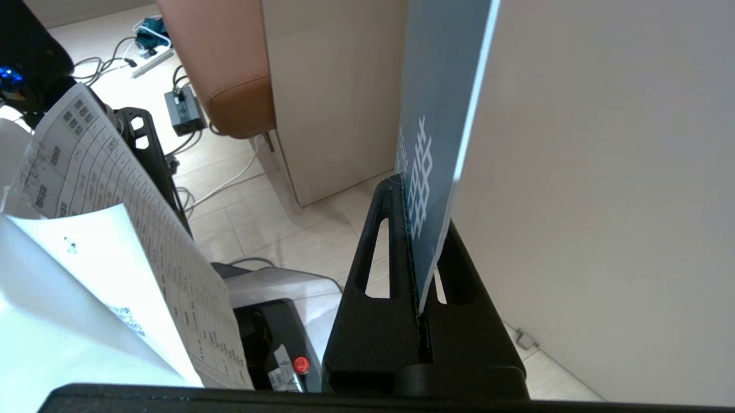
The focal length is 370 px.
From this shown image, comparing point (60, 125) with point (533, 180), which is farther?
point (533, 180)

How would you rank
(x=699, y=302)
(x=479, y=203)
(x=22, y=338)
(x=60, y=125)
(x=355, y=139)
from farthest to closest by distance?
(x=355, y=139) → (x=479, y=203) → (x=699, y=302) → (x=60, y=125) → (x=22, y=338)

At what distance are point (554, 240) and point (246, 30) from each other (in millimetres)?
819

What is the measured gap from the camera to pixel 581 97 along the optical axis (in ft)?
1.339

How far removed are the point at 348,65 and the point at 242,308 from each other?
56.9 centimetres

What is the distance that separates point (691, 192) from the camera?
38.2 centimetres

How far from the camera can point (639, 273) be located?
49.1 cm

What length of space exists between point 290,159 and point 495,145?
57.1 centimetres

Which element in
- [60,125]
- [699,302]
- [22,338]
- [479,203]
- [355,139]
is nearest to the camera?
[22,338]

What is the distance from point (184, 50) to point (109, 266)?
0.874 m

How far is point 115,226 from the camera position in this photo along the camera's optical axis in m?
0.188

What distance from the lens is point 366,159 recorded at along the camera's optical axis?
1.107m

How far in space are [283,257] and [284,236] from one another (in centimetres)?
7.1

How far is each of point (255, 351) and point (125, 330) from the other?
1.483 feet

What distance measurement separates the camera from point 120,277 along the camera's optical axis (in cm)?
20.4

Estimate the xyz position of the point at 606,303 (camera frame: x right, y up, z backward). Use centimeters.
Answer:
(36.3, -15.0, -57.1)

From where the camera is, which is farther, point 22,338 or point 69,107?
point 69,107

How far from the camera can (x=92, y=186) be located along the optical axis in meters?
0.261

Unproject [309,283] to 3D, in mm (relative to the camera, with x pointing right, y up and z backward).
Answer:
(-119, -148, -717)

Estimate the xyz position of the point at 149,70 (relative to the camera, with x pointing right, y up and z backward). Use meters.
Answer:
(-0.969, 0.595, -1.619)

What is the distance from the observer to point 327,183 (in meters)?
1.093

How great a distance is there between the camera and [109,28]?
1.867 m
